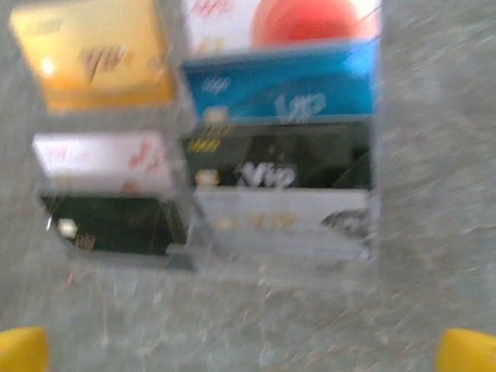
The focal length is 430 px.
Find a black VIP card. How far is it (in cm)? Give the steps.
Pixel: (305, 155)
Opposite edges: (187, 158), (370, 154)
Apparent size = sqrt((370 - 187)^2 + (158 - 154)^2) = 183 px
True size: about 9.2 cm
Distance from the camera = focal length * true size / apparent size = 430 * 9.2 / 183 = 21.6 cm
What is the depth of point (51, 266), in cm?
28.9
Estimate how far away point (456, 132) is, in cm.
25.0
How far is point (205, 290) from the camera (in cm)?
24.9
